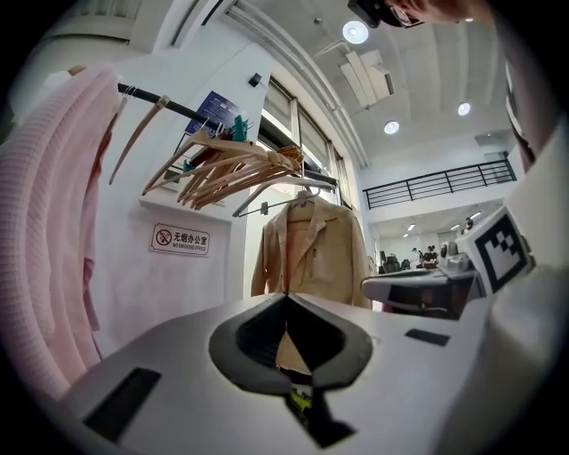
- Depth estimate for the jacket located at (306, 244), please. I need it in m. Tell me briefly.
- About 0.51 metres from the camera.
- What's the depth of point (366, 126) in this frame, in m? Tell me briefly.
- Depth: 3.12 metres.
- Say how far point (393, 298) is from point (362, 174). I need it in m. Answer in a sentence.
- It's about 4.62 metres.
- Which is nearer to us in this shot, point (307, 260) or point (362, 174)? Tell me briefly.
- Point (307, 260), it seems.
